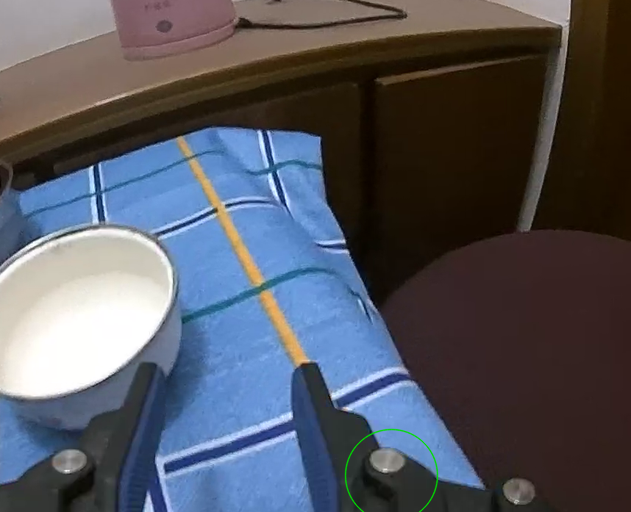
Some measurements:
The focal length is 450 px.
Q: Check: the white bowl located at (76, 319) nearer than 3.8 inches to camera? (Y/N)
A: N
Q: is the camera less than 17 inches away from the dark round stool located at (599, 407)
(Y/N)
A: Y
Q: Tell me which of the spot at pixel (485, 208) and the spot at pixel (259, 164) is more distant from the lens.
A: the spot at pixel (485, 208)
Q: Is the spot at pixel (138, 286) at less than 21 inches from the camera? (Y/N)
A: Y
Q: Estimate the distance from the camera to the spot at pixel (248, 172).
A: 14.8 inches
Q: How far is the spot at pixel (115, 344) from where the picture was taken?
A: 8.2 inches
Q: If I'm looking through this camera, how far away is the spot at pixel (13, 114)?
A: 14.7 inches
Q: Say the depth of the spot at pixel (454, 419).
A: 12.2 inches
